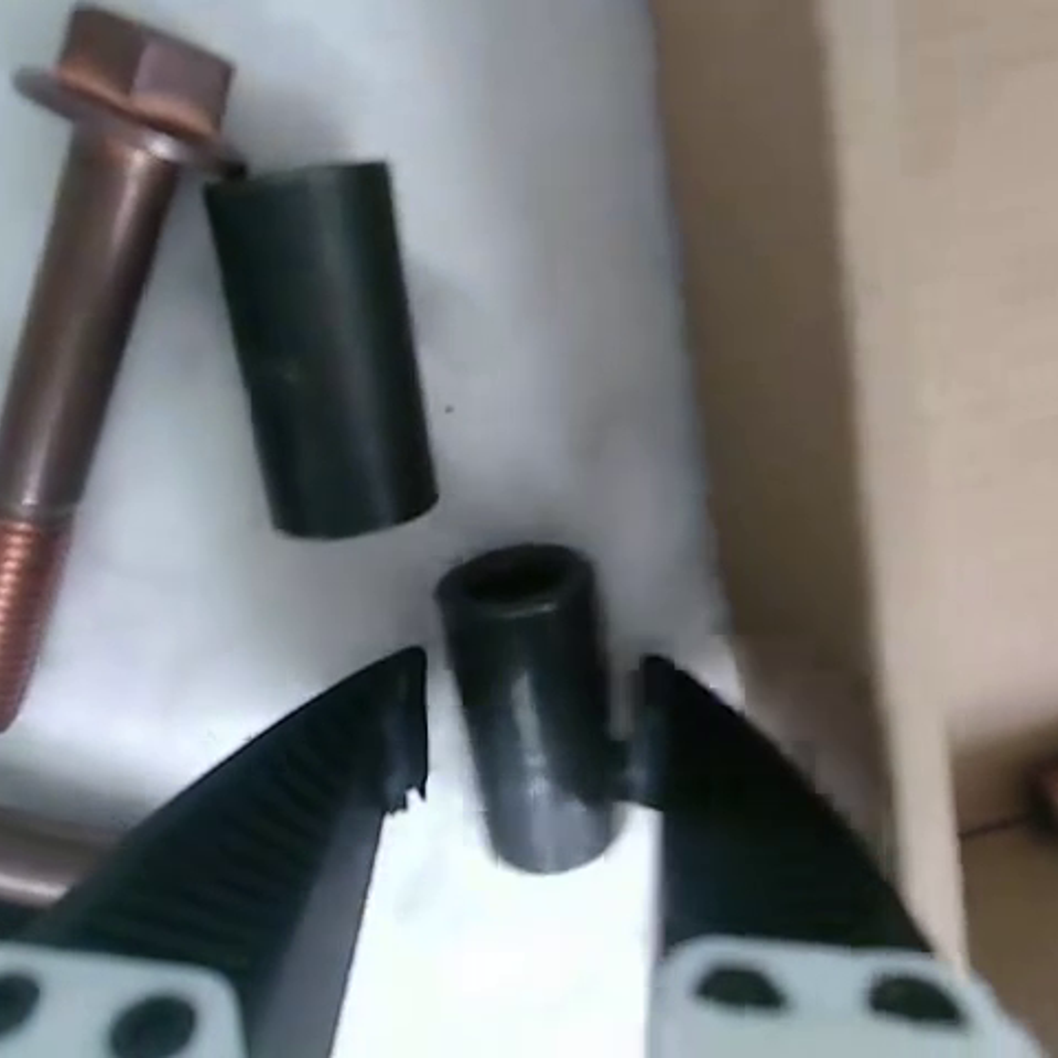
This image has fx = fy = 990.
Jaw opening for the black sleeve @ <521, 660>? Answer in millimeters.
17 millimeters.

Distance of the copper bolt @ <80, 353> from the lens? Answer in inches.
3.7 inches.

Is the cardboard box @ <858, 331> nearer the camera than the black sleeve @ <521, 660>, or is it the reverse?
The cardboard box.

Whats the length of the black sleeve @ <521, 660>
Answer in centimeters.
4.0 centimeters.

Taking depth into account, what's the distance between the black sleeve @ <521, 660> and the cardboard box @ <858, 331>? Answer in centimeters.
5.1 centimeters.

